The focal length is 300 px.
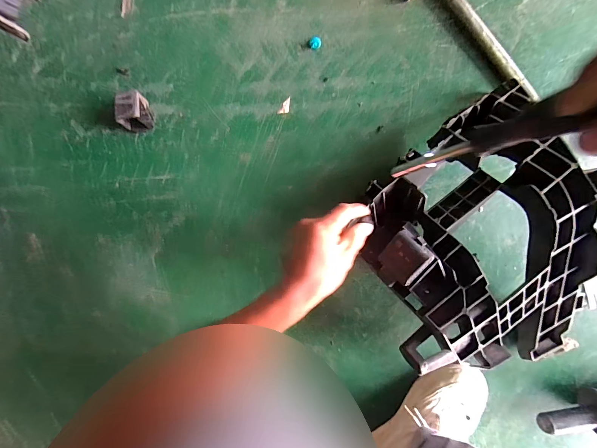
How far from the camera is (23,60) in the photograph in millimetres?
486

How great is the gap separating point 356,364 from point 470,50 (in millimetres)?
542

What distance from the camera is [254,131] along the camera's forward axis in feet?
1.60

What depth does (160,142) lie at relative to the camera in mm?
492

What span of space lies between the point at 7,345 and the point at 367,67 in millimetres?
779

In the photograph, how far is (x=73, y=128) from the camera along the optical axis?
1.617ft

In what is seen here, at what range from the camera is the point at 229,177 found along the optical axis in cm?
49.5

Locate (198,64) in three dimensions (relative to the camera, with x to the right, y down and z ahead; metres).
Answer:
(-0.161, -0.257, 0.482)

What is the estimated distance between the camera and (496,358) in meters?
0.40

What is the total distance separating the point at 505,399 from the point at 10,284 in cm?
89.0

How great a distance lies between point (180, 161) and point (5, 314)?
415 mm

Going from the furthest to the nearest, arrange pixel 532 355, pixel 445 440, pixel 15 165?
1. pixel 15 165
2. pixel 532 355
3. pixel 445 440

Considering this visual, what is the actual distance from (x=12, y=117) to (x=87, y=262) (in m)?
0.27

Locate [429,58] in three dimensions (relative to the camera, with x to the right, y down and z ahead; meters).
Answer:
(0.208, -0.263, 0.472)

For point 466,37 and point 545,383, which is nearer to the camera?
point 466,37

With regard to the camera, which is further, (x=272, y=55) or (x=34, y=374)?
(x=34, y=374)

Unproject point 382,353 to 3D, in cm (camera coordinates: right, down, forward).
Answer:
(14.4, 22.3, 51.0)

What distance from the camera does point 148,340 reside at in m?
0.51

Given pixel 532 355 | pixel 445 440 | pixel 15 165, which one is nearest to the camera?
pixel 445 440

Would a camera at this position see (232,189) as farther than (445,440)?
Yes

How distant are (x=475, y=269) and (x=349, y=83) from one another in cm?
33.3

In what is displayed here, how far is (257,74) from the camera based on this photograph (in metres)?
0.48

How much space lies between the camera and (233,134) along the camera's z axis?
489 millimetres
